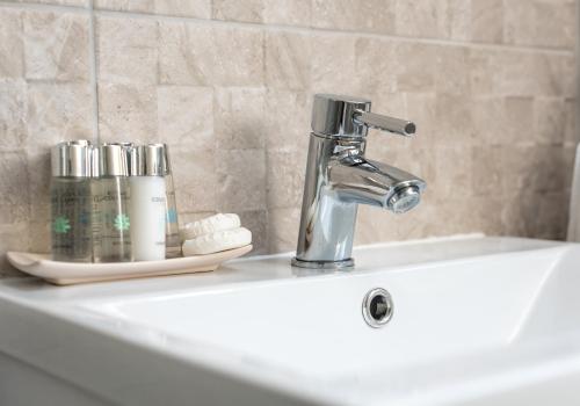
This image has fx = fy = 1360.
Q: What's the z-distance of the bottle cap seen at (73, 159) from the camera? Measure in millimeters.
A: 1080
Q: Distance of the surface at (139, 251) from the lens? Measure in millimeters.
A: 1113
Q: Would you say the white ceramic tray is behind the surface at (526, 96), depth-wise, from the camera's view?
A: no
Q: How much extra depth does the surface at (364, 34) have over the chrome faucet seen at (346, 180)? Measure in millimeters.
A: 176
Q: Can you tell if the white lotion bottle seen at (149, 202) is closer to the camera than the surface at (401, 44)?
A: yes
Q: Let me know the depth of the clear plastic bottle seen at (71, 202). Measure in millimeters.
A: 1085
